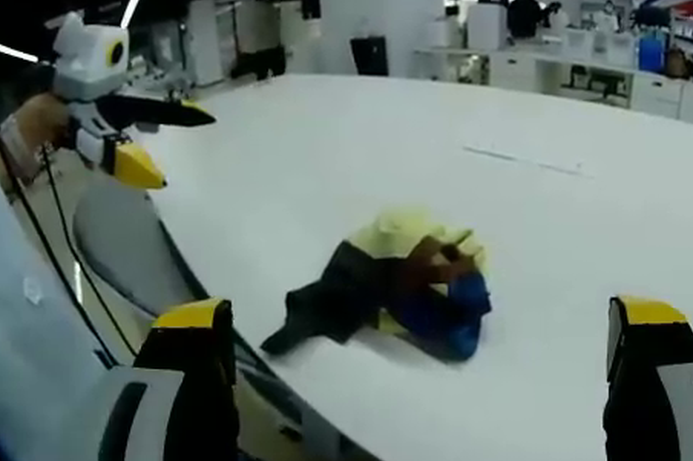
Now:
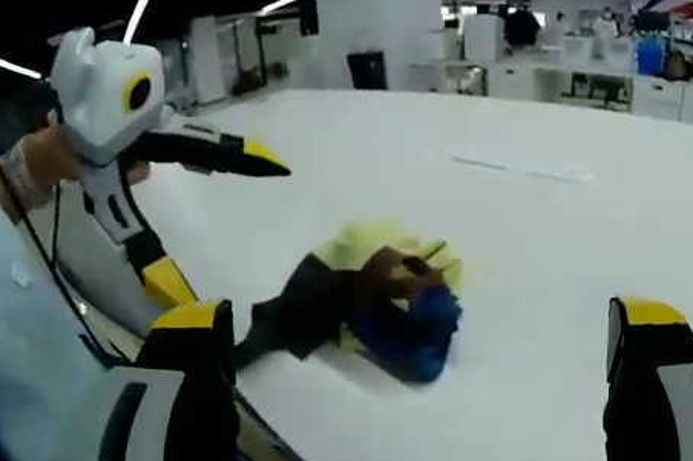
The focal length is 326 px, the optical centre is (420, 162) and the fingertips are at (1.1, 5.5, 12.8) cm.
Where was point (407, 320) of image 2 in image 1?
[445, 304]
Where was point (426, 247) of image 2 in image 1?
[454, 234]
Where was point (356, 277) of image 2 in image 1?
[397, 264]
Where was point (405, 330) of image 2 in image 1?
[443, 312]
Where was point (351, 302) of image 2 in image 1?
[391, 287]
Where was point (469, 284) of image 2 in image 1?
[493, 268]
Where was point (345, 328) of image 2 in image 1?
[385, 312]
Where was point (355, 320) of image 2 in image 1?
[395, 305]
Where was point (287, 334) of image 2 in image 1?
[325, 320]
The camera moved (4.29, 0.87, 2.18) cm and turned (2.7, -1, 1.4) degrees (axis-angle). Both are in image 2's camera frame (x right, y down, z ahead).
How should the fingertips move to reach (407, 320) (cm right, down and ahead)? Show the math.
In image 1: (445, 304)
Lens distortion: too large to triangulate
Depth by eye ≈ 25.9 cm
Right of the camera ≈ -1.2 cm
Down from the camera ≈ 13.8 cm
From the fingertips = (right, down, depth) − fingertips = (-1.2, 13.8, 25.9) − (1.1, 5.5, 12.8) = (-2.3, 8.3, 13.1) cm
Is that point where the fingertips would close? no
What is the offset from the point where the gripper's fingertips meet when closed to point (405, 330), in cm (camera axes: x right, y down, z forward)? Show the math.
In image 1: (443, 312)
Lens distortion: too large to triangulate
Depth by eye ≈ 25.6 cm
Right of the camera ≈ -1.3 cm
Down from the camera ≈ 14.6 cm
From the fingertips = (right, down, depth) − fingertips = (-1.3, 14.6, 25.6) − (1.1, 5.5, 12.8) = (-2.4, 9.1, 12.8) cm
Is that point where the fingertips would close? no
